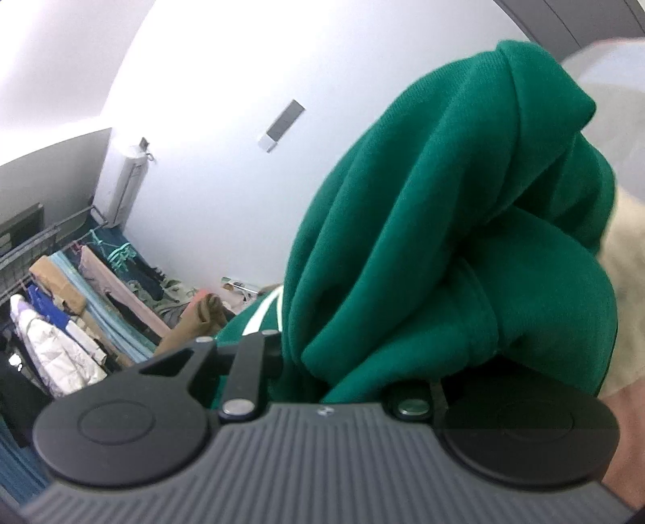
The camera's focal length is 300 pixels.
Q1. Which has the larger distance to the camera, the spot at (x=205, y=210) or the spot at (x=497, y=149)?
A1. the spot at (x=205, y=210)

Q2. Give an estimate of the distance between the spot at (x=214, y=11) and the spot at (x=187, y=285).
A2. 2139 millimetres

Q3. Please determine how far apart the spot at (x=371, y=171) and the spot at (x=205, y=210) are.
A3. 2168 millimetres

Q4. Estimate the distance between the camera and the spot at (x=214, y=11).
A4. 1367 millimetres

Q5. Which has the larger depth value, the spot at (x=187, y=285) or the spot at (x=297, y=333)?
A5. the spot at (x=187, y=285)

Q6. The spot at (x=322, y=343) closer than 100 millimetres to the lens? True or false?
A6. true

